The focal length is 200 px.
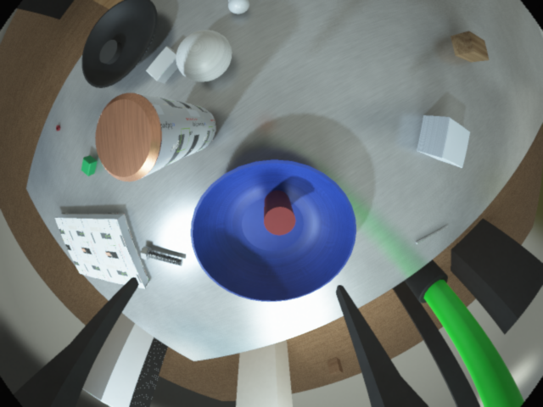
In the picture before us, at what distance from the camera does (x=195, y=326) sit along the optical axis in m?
0.350

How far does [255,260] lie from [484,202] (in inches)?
19.70

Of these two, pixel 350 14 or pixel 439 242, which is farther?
pixel 439 242

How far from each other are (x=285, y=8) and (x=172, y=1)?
0.147 meters

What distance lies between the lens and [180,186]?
0.235m

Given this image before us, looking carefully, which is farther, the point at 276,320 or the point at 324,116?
the point at 276,320

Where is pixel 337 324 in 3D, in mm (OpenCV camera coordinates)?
(696, 1280, 1772)

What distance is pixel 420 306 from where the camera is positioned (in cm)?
95.2

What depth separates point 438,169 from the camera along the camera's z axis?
233 millimetres

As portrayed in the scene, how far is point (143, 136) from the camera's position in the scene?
8.6cm

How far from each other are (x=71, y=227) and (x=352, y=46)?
0.519 meters

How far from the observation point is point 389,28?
157mm

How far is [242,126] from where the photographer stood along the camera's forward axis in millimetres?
211

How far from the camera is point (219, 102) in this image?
0.199 m

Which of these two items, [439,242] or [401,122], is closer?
[401,122]

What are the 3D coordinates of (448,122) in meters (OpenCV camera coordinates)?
(0.211, -0.097, 0.158)

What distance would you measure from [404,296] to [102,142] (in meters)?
1.618

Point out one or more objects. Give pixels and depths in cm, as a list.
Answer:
- bulb [238,6]: 13.8 cm
- can [149,134]: 8.6 cm
- block [164,65]: 15.9 cm
- bolt [159,256]: 26.1 cm
- cylinder [278,213]: 19.2 cm
- ball [204,56]: 13.5 cm
